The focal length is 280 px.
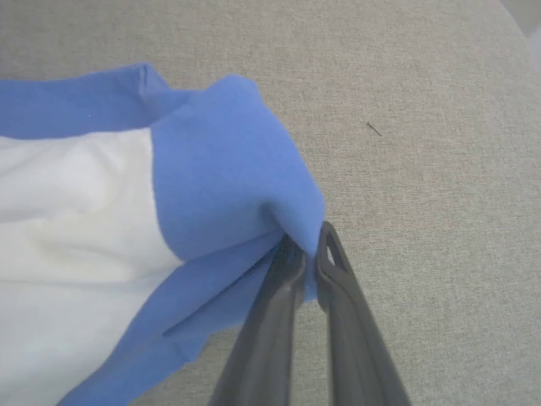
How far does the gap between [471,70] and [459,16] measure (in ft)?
0.212

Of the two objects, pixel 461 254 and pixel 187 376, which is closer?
pixel 187 376

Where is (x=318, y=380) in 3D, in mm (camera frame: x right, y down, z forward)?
(25, 93, 142)

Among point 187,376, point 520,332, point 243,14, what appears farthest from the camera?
point 243,14

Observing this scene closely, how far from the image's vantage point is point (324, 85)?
0.622ft

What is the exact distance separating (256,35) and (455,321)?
0.756ft

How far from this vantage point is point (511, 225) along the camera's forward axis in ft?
0.590

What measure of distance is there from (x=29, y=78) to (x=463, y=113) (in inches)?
11.54

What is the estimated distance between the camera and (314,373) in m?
0.143

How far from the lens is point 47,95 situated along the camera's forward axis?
0.165 m

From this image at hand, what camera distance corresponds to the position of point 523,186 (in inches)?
7.49

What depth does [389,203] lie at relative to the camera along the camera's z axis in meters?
0.171

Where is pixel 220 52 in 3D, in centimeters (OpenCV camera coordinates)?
(-3.3, -10.1, 18.9)

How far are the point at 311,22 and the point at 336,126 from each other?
9.1 centimetres

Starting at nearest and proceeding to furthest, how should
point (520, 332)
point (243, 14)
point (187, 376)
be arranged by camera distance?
point (187, 376), point (520, 332), point (243, 14)

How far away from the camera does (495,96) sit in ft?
0.692

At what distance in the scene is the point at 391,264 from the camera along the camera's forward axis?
0.530 ft

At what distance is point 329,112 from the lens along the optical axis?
0.602 feet

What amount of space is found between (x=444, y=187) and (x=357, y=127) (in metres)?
0.074

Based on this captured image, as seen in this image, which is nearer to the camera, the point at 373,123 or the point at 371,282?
the point at 371,282

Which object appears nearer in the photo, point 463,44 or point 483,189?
point 483,189

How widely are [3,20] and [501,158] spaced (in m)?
0.359

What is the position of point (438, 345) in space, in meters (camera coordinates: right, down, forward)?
(0.100, 0.085, 0.154)
